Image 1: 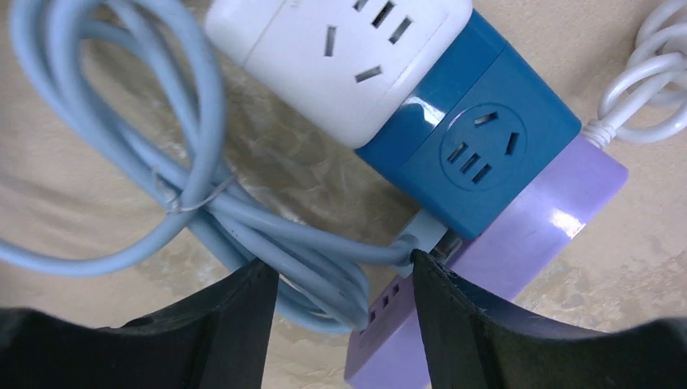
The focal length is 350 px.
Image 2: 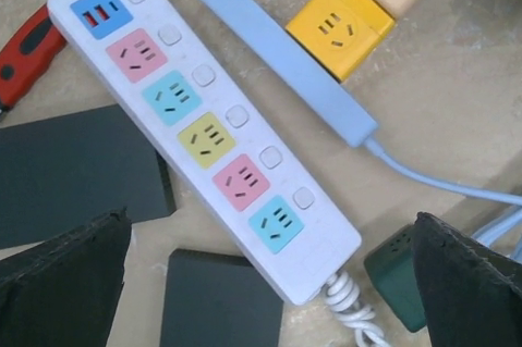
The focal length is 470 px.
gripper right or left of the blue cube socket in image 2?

Right

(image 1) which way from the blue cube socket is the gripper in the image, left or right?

Left

